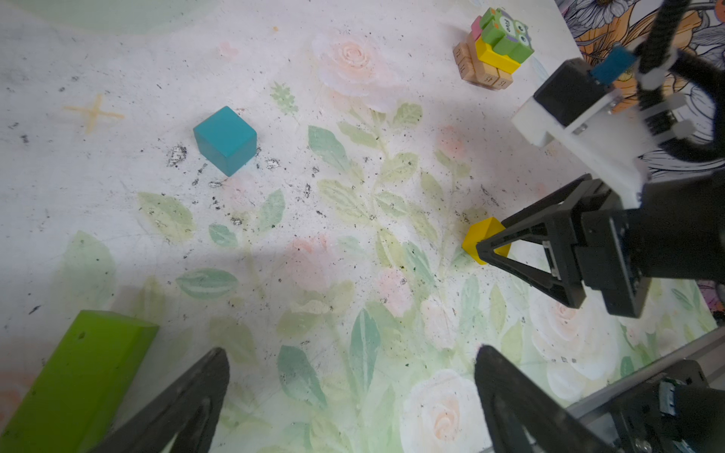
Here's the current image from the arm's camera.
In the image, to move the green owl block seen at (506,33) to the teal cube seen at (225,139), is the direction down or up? Down.
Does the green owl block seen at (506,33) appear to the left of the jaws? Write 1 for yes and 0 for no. 0
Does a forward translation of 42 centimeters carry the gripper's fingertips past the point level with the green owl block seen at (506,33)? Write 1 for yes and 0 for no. 1
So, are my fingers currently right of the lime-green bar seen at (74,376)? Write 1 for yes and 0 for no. 1
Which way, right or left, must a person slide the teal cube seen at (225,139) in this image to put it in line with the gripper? Right.
